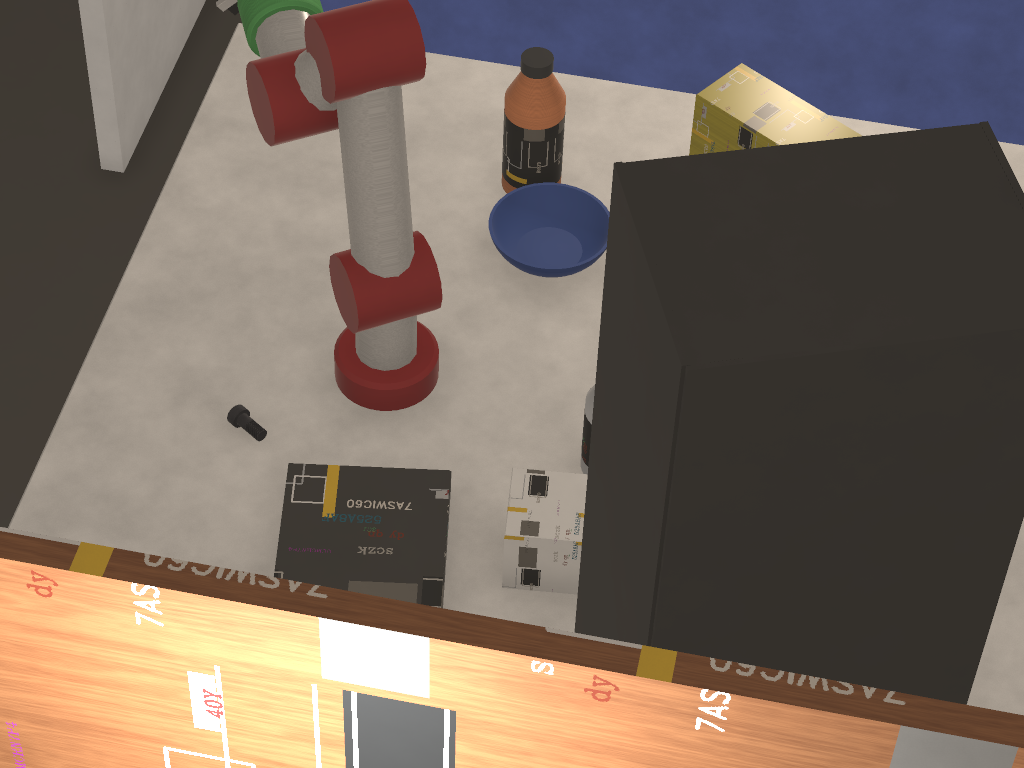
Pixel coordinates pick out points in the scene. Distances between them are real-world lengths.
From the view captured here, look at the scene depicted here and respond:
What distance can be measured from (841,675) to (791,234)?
35.0cm

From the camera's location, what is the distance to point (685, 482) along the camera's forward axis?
139.8 centimetres

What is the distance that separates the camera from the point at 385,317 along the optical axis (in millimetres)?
1938

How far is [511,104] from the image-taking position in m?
2.127

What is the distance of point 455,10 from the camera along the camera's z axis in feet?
8.409

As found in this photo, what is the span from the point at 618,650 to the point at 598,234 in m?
0.996

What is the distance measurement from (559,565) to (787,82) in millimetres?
873

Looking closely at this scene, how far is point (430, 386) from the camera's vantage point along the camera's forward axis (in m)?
2.019

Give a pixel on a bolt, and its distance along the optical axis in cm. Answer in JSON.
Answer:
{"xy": [246, 422], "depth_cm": 198.2}

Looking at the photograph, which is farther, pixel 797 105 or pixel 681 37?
pixel 681 37

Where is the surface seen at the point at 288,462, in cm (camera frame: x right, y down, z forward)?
(-19.0, 6.7, 197.2)

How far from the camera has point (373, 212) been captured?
188.2cm

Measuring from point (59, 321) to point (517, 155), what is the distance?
1264 mm

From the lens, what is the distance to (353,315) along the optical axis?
6.353 ft

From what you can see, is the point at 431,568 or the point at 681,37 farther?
the point at 681,37

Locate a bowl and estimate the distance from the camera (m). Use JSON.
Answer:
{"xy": [550, 229], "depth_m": 2.170}

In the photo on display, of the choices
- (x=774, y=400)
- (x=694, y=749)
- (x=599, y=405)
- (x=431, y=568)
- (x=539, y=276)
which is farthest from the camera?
(x=539, y=276)

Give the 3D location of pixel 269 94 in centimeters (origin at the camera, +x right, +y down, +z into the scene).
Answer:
(-19.1, -22.9, 182.8)

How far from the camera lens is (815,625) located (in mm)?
1537
